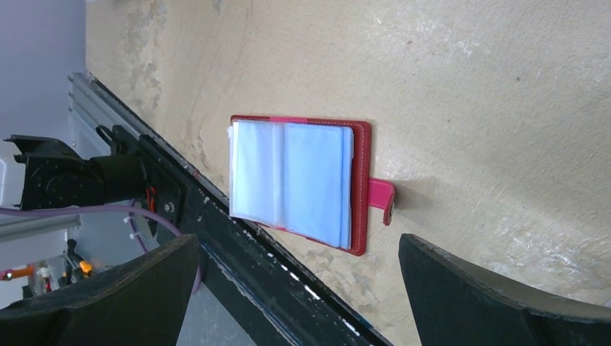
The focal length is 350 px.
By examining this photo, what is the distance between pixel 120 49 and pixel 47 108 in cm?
25.1

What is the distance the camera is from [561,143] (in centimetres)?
18.0

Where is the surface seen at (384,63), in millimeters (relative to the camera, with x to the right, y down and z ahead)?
(53, -74, 237)

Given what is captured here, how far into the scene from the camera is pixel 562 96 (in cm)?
17.7

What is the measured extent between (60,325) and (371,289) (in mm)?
239

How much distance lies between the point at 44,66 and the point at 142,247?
0.360 metres

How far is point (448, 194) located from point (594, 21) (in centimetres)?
11.1

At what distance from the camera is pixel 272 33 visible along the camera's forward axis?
0.977 ft

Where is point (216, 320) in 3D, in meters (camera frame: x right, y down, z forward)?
(-0.110, 0.181, 0.416)

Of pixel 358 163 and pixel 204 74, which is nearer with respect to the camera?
pixel 358 163

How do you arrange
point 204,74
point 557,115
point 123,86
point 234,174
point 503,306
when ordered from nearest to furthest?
point 503,306 < point 557,115 < point 234,174 < point 204,74 < point 123,86

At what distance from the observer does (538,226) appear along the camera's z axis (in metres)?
0.191

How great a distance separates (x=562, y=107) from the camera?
177 millimetres

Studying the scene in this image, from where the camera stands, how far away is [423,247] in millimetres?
121

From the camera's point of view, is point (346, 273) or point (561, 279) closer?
point (561, 279)

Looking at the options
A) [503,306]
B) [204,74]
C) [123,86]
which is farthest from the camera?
[123,86]

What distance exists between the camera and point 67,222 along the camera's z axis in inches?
28.45

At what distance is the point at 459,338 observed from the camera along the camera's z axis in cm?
9.1

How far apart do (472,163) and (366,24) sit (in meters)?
0.118

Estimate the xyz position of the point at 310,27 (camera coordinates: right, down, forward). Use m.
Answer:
(0.003, -0.113, 0.272)

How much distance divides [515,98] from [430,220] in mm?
89

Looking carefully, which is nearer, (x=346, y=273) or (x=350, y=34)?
(x=350, y=34)

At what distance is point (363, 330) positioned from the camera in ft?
0.931
